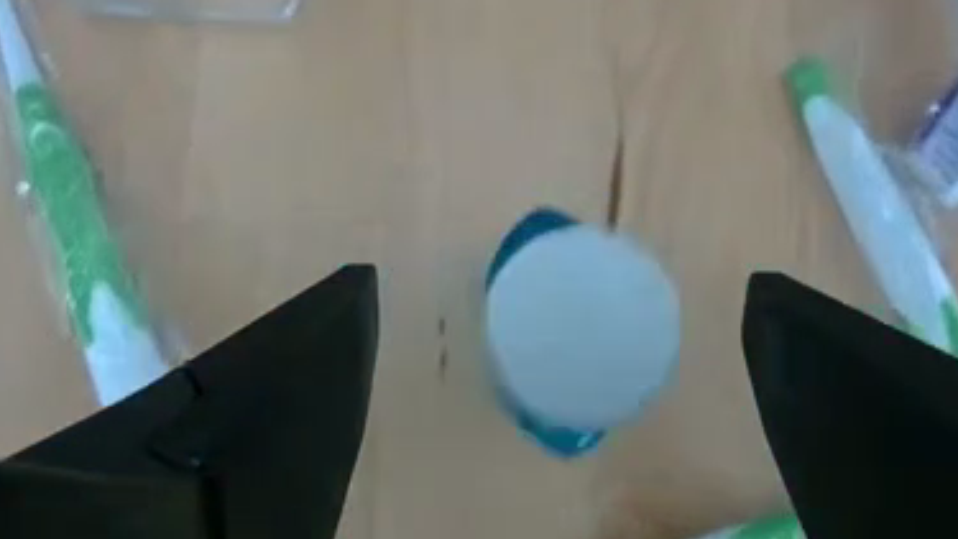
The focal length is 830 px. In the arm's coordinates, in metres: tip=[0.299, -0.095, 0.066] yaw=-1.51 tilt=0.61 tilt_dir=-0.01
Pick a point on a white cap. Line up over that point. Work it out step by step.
White cap: at (581, 328)
Going straight down, the gripper lands at: (559, 303)
Error right in the picture ≈ 0.001 m
Error up in the picture ≈ -0.005 m
Picture right, in the arm's axes = (cos(yaw), sin(yaw)) = (cos(-1.51), sin(-1.51)) = (0.061, -0.998)
Picture up, in the arm's axes = (-sin(yaw), cos(yaw)) = (0.998, 0.061)
Move = error right · picture right + error up · picture up = 0.001 · (0.061, -0.998) + (-0.005) · (0.998, 0.061) = (-0.005, -0.001) m
New position = tip + move = (0.299, -0.095) + (-0.005, -0.001) = (0.294, -0.096) m
Length of the move = √((-0.005)² + (-0.001)²) = 0.005 m
Already lined up (within 0.02 m)? 0.005 < 0.02, so yes
